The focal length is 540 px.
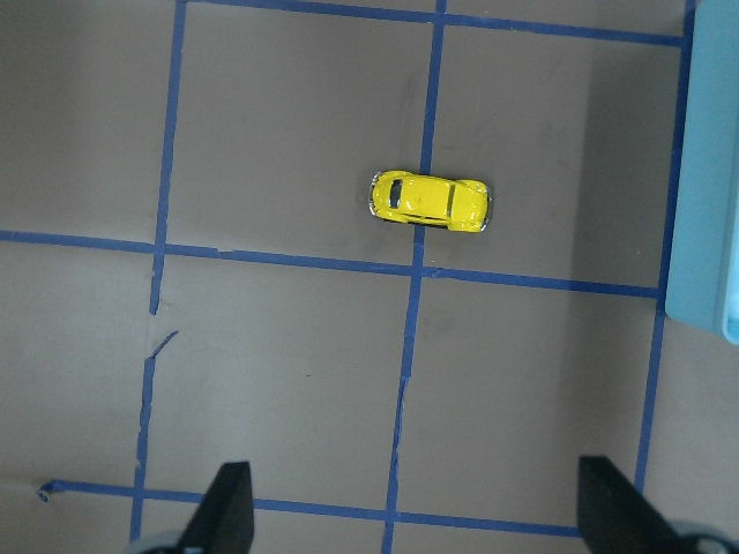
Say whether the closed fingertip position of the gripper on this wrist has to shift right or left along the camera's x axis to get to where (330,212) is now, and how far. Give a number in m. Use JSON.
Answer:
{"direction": "left", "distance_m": 0.051}

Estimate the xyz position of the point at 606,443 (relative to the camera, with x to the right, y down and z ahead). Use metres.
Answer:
(0.229, 0.163, 0.524)

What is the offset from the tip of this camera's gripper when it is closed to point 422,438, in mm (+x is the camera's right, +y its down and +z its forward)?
(37, 99, 363)

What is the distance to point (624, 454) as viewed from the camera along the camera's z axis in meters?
0.525

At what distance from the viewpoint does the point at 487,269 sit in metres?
0.517

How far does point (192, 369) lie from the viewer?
519mm

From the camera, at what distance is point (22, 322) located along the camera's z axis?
51.5cm

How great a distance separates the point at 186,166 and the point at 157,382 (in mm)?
209

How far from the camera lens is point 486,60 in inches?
20.04

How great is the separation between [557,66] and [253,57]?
28.8cm

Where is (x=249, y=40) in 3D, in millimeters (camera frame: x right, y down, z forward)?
(-115, -223, 506)

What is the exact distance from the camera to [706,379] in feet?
1.714

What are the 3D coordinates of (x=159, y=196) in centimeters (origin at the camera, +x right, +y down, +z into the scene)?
(-20.2, -7.7, 51.1)

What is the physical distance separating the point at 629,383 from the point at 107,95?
0.572 m

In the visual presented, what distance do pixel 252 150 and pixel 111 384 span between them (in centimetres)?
26.4

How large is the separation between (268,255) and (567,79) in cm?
33.1

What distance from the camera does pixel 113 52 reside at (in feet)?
1.657

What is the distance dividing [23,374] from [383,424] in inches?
13.86

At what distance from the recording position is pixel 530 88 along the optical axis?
1.675 feet

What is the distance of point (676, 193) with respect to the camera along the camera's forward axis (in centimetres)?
51.5

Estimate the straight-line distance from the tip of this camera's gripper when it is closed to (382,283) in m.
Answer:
0.361

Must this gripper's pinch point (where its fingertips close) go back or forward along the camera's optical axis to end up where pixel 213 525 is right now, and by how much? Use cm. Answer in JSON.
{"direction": "back", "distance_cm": 4.7}
